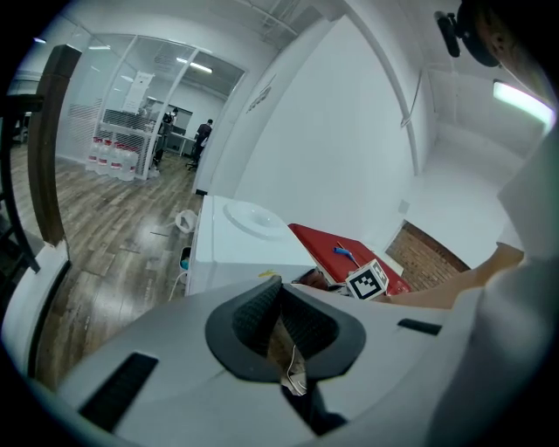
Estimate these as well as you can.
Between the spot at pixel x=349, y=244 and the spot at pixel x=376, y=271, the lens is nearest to the spot at pixel x=376, y=271.
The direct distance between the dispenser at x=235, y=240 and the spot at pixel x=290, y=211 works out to 0.546 meters.
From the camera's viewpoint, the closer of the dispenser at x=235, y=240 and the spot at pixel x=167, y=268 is the dispenser at x=235, y=240.
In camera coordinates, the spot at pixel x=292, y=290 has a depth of 0.092 meters.
